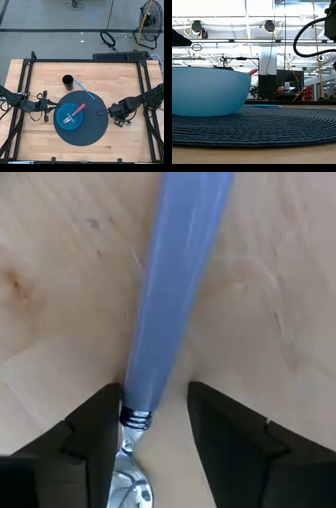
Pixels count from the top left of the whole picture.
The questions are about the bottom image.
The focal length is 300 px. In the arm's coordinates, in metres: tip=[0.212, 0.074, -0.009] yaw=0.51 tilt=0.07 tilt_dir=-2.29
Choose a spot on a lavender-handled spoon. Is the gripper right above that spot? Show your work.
Lavender-handled spoon: at (165, 293)
Spot straight below the gripper: (153, 393)
Offset right in the image ≈ 0.002 m
Offset up in the image ≈ 0.040 m
Image right, in the arm's axes = (cos(yaw), sin(yaw)) = (cos(0.51), sin(0.51)) = (0.873, 0.488)
Image up, in the arm's axes = (-sin(yaw), cos(yaw)) = (-0.488, 0.873)
Move = offset right * image right + offset up * image up = 0.002 * (0.873, 0.488) + 0.040 * (-0.488, 0.873) = (-0.018, 0.036) m
Target = tip + move = (0.212, 0.074) + (-0.018, 0.036) = (0.194, 0.110) m
Distance to move = sqrt((-0.018)^2 + 0.036^2) = 0.040 m
Lined up (within 0.02 m)? 0.040 >= 0.02, so no
